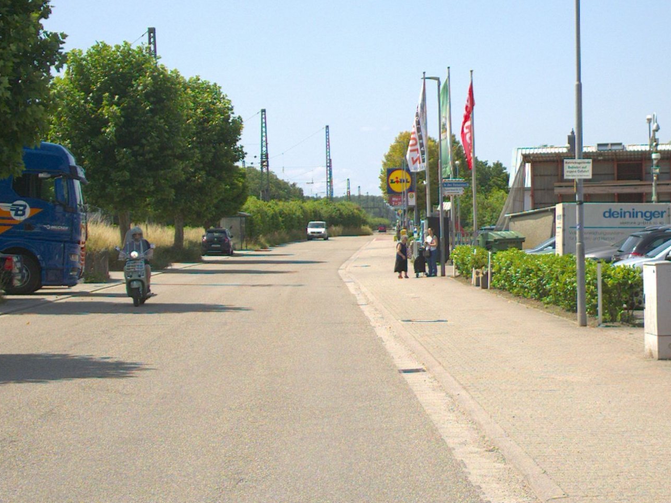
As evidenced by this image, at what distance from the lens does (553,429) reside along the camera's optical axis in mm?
13314

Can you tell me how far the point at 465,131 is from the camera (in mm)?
74073

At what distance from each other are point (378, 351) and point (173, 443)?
10187 millimetres

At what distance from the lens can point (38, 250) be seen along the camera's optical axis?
44569 mm

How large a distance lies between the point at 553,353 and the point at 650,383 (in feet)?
14.8

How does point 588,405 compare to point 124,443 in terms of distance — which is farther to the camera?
point 588,405

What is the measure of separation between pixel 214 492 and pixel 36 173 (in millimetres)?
28506

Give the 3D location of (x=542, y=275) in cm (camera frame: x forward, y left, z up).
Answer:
(3797, -439, -51)

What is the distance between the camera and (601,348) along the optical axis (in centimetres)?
2266

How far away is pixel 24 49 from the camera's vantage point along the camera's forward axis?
119 ft

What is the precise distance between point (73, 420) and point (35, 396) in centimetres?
207

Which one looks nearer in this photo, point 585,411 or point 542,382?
point 585,411

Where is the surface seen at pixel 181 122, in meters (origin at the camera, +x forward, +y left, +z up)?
(71.21, 6.08, 5.05)

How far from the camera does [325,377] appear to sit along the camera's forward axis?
1889cm

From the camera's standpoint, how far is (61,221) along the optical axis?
4405 centimetres

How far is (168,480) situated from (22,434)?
2759 millimetres

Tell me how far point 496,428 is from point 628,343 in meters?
10.2

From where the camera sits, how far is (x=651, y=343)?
23.5m

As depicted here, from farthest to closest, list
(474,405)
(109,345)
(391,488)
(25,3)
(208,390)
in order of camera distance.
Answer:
(25,3), (109,345), (208,390), (474,405), (391,488)

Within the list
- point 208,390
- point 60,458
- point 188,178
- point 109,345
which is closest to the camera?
point 60,458

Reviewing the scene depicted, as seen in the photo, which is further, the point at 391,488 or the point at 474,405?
the point at 474,405

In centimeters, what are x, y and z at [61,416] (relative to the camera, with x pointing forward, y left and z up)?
(1487, 226, -134)

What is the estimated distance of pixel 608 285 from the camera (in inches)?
1111
